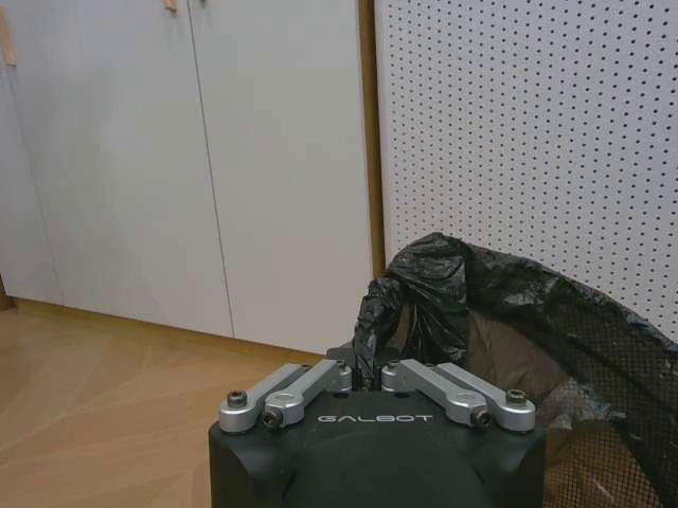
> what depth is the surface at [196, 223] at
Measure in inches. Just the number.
40.0
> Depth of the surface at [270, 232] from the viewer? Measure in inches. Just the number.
36.2
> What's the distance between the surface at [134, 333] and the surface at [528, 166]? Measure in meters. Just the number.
1.187
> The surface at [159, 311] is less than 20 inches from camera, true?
Nope
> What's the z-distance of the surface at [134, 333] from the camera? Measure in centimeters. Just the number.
128.5
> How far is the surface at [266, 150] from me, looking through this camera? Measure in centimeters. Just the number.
87.2
